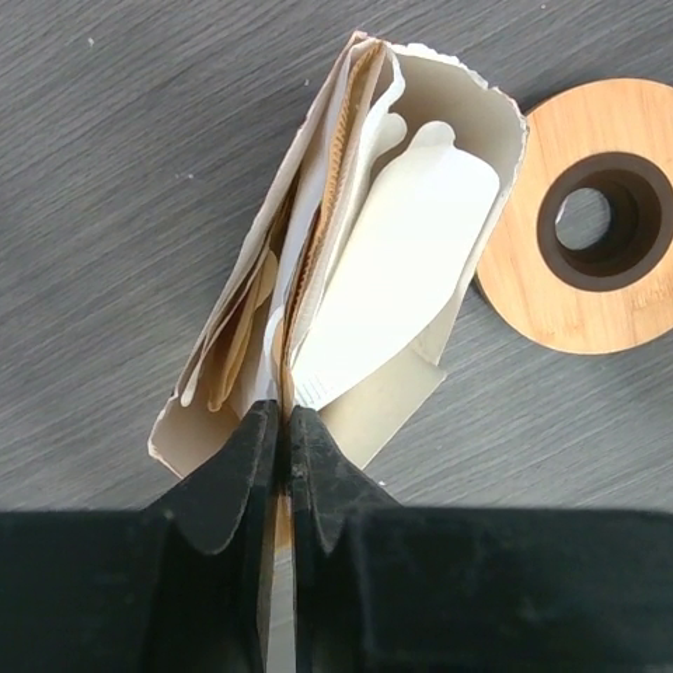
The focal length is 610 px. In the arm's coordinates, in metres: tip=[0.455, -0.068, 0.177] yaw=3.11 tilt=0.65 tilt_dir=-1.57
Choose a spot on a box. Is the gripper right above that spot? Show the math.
Box: pixel (393, 407)
Where the gripper would land: (294, 307)
Error right in the image ≈ 0.031 m
Error up in the image ≈ -0.005 m
Image right, in the arm's axes = (cos(yaw), sin(yaw)) = (cos(3.11), sin(3.11)) = (-1.000, 0.032)
Image up, in the arm's axes = (-sin(yaw), cos(yaw)) = (-0.032, -1.000)
Move = error right × image right + error up × image up = 0.031 × (-1.000, 0.032) + (-0.005) × (-0.032, -1.000) = (-0.031, 0.006) m
New position = tip + move = (0.455, -0.068) + (-0.031, 0.006) = (0.424, -0.062) m
Length of the move = √((-0.031)² + 0.006²) = 0.032 m
Lined up (within 0.02 m)? 0.032 ≥ 0.02, so no
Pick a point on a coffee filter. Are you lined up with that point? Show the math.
Coffee filter: pixel (410, 260)
Where the gripper would land: (294, 307)
Error right in the image ≈ 0.030 m
Error up in the image ≈ 0.038 m
Image right, in the arm's axes = (cos(yaw), sin(yaw)) = (cos(3.11), sin(3.11)) = (-1.000, 0.032)
Image up, in the arm's axes = (-sin(yaw), cos(yaw)) = (-0.032, -1.000)
Move = error right × image right + error up × image up = 0.030 × (-1.000, 0.032) + 0.038 × (-0.032, -1.000) = (-0.031, -0.037) m
New position = tip + move = (0.455, -0.068) + (-0.031, -0.037) = (0.424, -0.105) m
Length of the move = √((-0.031)² + (-0.037)²) = 0.048 m
Lined up (within 0.02 m)? 0.048 ≥ 0.02, so no
